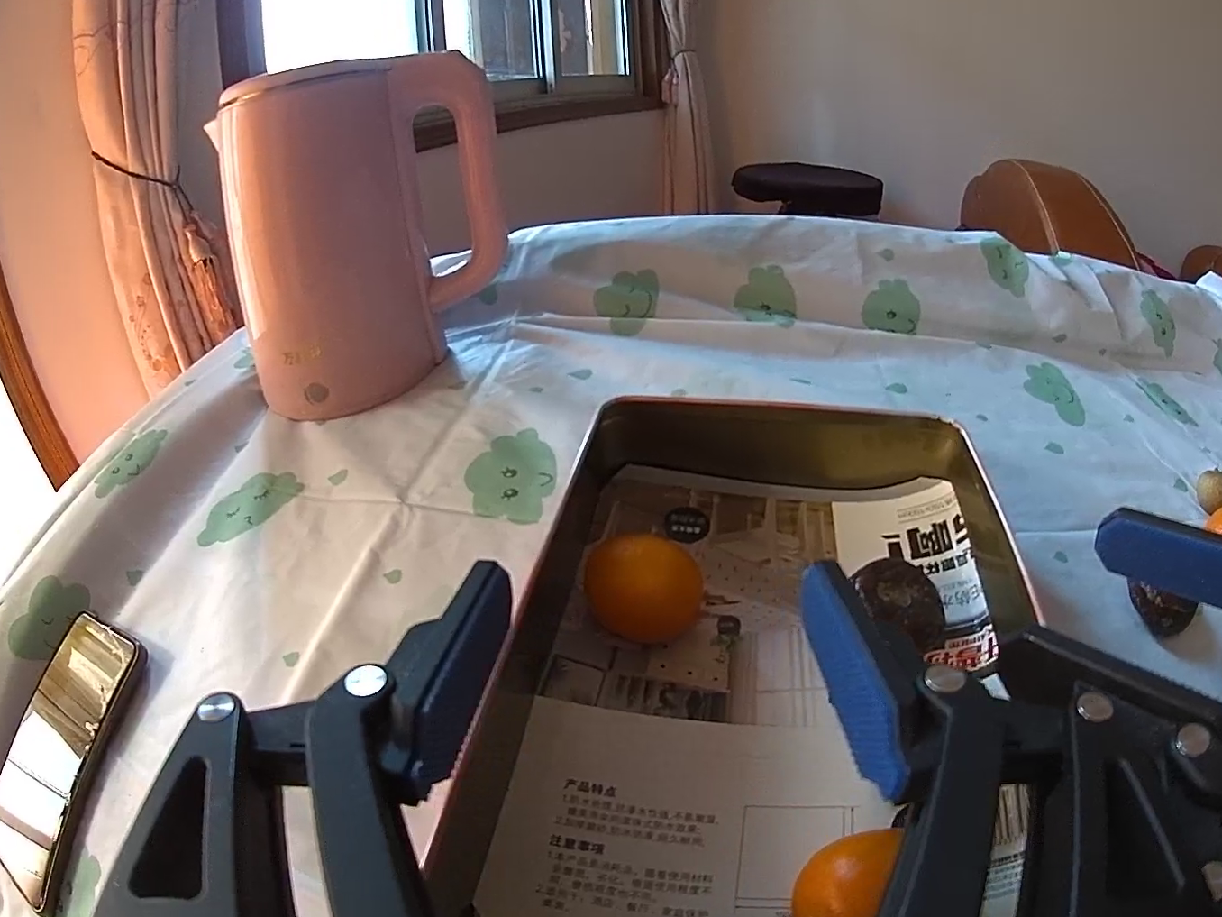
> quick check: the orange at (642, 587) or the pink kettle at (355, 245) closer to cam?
The orange, I think.
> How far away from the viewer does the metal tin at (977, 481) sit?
0.177 metres.
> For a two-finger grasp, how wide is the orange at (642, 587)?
Roughly 0.039 metres.
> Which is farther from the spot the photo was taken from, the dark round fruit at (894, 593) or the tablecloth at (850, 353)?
I'd go with the tablecloth.
